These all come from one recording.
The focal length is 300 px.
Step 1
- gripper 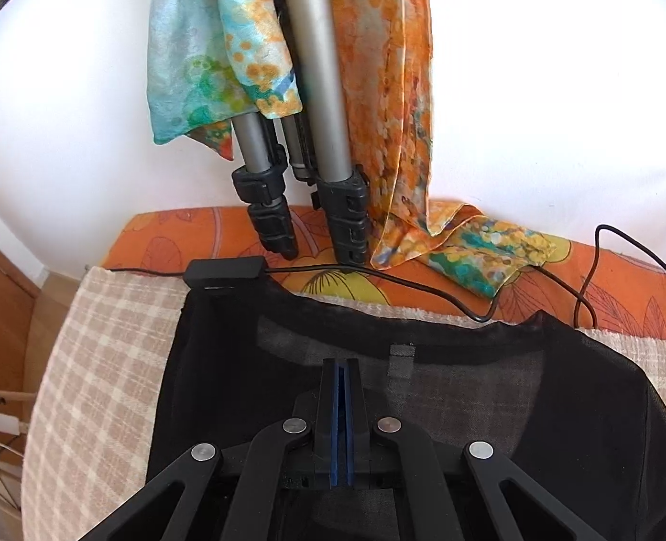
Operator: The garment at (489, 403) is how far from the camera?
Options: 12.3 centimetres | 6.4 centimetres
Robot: 12.3 centimetres
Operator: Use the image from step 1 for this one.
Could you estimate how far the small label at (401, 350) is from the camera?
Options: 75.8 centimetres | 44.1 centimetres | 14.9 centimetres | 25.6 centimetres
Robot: 14.9 centimetres
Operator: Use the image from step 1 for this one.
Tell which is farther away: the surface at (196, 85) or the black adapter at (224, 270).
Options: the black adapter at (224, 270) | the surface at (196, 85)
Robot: the black adapter at (224, 270)
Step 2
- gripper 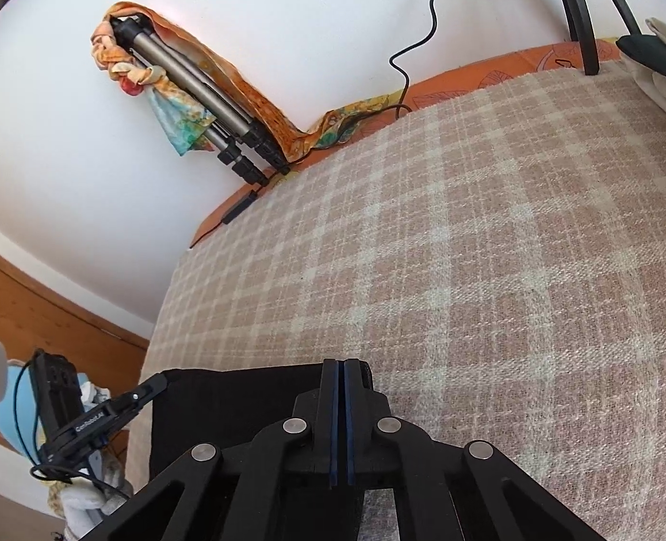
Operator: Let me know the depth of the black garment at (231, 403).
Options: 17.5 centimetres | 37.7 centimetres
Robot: 17.5 centimetres
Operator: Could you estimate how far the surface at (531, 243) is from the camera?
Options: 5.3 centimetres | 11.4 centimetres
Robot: 11.4 centimetres
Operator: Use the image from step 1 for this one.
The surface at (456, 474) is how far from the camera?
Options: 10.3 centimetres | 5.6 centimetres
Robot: 5.6 centimetres
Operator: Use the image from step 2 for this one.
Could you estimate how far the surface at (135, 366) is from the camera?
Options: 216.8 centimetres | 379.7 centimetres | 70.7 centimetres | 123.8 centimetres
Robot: 123.8 centimetres
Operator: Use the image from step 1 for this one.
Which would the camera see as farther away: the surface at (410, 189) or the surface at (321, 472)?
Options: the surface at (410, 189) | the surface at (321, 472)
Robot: the surface at (410, 189)
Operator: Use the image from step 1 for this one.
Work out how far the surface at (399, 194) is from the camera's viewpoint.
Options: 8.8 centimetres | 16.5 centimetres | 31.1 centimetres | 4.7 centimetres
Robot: 16.5 centimetres
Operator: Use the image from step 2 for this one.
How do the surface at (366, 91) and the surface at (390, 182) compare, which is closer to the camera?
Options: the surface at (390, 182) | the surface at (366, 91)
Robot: the surface at (390, 182)
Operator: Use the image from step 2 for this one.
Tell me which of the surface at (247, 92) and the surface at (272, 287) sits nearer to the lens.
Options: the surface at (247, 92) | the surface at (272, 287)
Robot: the surface at (272, 287)
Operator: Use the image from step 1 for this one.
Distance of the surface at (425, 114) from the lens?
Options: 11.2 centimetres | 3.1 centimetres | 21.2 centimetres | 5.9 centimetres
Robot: 11.2 centimetres
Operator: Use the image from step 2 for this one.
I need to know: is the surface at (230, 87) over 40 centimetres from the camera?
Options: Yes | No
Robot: No
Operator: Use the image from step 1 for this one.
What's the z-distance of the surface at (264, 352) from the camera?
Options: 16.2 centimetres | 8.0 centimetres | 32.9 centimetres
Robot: 16.2 centimetres
